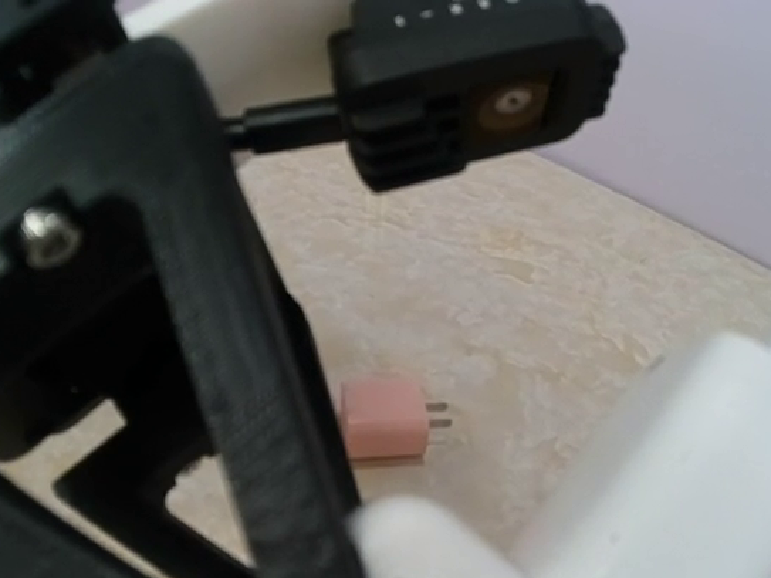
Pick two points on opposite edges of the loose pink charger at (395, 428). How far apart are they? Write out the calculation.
Real size ~ 4.5 cm
Endpoints: (391, 377), (398, 461)
Size in pixels = sqrt((398 - 391)**2 + (461 - 377)**2) = 84 px
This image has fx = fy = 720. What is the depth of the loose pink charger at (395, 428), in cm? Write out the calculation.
Distance from the camera = focal length * real size / size in pixels = 720 * 4.5 / 84 = 38.6 cm
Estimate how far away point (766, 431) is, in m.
0.08
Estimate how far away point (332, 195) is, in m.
0.61
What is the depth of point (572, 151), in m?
0.70
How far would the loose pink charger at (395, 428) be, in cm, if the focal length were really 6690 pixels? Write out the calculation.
Distance from the camera = focal length * real size / size in pixels = 6690 * 4.5 / 84 = 358.4 cm
